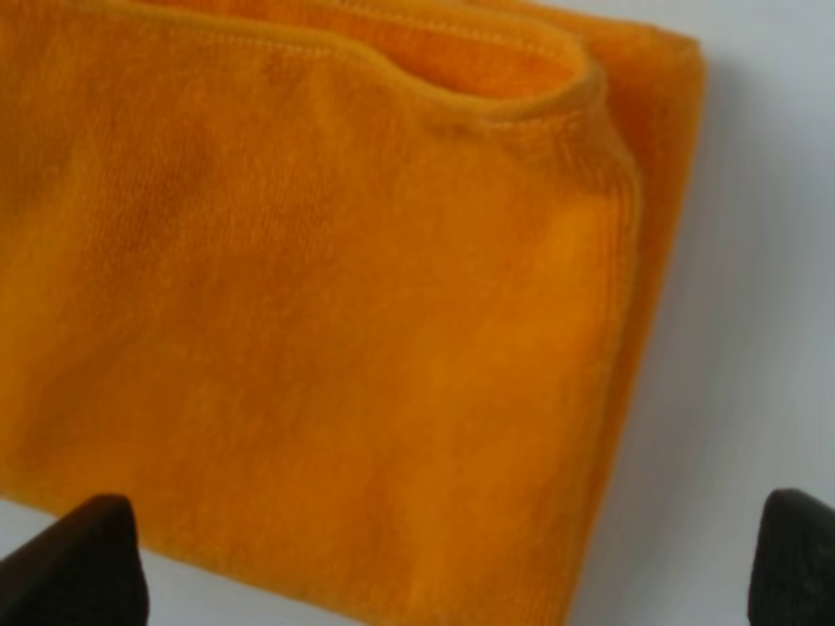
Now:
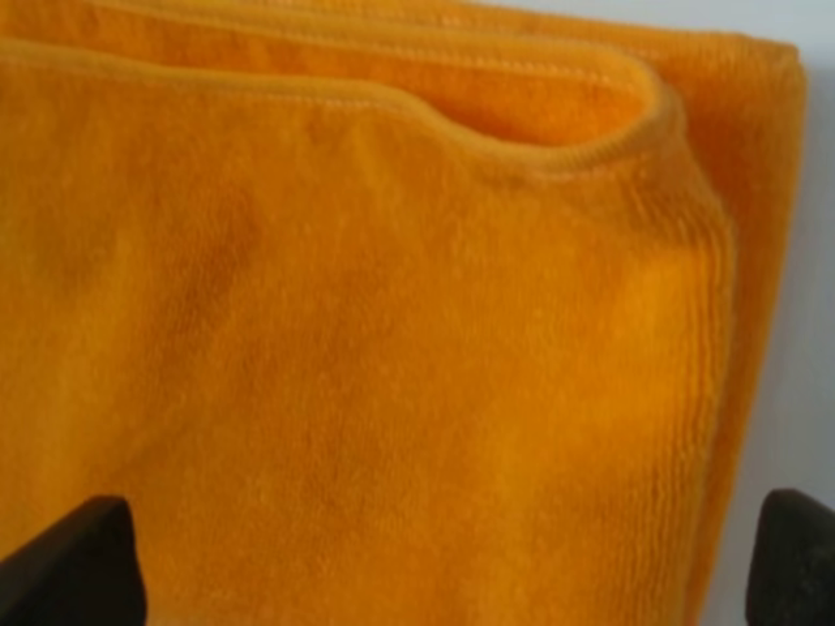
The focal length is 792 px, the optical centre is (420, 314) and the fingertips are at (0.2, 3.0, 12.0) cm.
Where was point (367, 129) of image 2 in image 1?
[323, 75]
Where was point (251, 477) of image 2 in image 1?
[192, 388]
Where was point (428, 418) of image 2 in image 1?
[365, 339]
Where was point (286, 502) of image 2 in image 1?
[226, 412]
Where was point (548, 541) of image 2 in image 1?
[470, 446]
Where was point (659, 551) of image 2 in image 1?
[566, 450]
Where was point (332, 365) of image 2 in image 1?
[275, 289]
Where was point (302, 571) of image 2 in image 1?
[239, 474]
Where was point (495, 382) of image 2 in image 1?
[428, 309]
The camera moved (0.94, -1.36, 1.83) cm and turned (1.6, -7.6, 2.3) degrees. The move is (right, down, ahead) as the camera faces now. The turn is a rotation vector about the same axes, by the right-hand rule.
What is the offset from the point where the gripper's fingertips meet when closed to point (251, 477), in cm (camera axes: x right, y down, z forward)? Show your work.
Match in image 1: (192, 388)
Lens distortion: small
With the camera's turn undone = (192, 388) rotated by (-1.6, 7.6, -2.3) degrees = (305, 415)
Parallax in y = 415 − 477 = -62 px
Pixels from centre = 415 − 314 = 101 px
Depth = (focal length × move down − pixels from centre × move ahead) ÷ parallax = (792 × (-1.36) − 101 × 1.83) ÷ (-62) = (-1077.12 − 184.83) ÷ (-62) = -1261.95 ÷ (-62) = 20.4 cm
Right of the camera = (x − centre x) × depth ÷ focal length = (251 − 420) × 20.4 ÷ 792 = -4.4 cm
Down from the camera = (y − centre y) × depth ÷ focal length = (477 − 314) × 20.4 ÷ 792 = 4.2 cm
From the fingertips = (right, down, depth) − fingertips = (-4.4, 4.2, 20.4) − (0.2, 3.0, 12.0) = (-4.6, 1.2, 8.4) cm
Between the fingers? no
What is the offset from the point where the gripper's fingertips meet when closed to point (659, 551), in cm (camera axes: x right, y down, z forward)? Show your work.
Match in image 1: (566, 450)
Lens distortion: small
With the camera's turn undone = (566, 450) rotated by (-1.6, 7.6, -2.3) degrees = (685, 470)
Parallax in y = 470 − 551 = -81 px
Pixels from centre = 470 − 314 = 156 px
Depth = (focal length × move down − pixels from centre × move ahead) ÷ parallax = (792 × (-1.36) − 156 × 1.83) ÷ (-81) = (-1077.12 − 285.48) ÷ (-81) = -1362.6 ÷ (-81) = 16.8 cm
Right of the camera = (x − centre x) × depth ÷ focal length = (659 − 420) × 16.8 ÷ 792 = 5.1 cm
Down from the camera = (y − centre y) × depth ÷ focal length = (551 − 314) × 16.8 ÷ 792 = 5.0 cm
From the fingertips = (right, down, depth) − fingertips = (5.1, 5.0, 16.8) − (0.2, 3.0, 12.0) = (4.9, 2.0, 4.8) cm
Between the fingers? no
